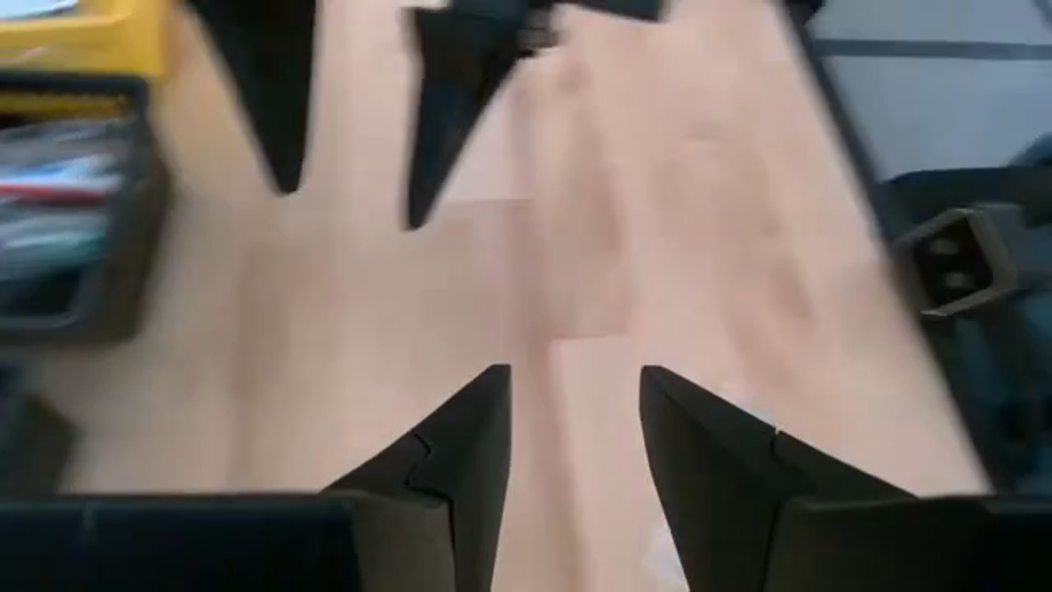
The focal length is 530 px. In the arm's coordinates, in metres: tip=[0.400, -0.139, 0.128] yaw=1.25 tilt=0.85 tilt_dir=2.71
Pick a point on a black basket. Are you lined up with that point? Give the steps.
Black basket: at (96, 301)
Spot straight below the gripper: (520, 491)
Gap right in the picture ≈ -0.153 m
Gap up in the picture ≈ 0.051 m
Picture right, in the arm's axes = (cos(yaw), sin(yaw)) = (cos(1.25), sin(1.25)) = (0.315, 0.949)
Picture up, in the arm's axes = (-sin(yaw), cos(yaw)) = (-0.949, 0.315)
Move = gap right × picture right + gap up × picture up = -0.153 × (0.315, 0.949) + 0.051 × (-0.949, 0.315) = (-0.097, -0.129) m
Target = tip + move = (0.400, -0.139) + (-0.097, -0.129) = (0.303, -0.268) m
Length of the move = √((-0.097)² + (-0.129)²) = 0.161 m
Lined up (within 0.02 m)? 0.161 ≥ 0.02, so no
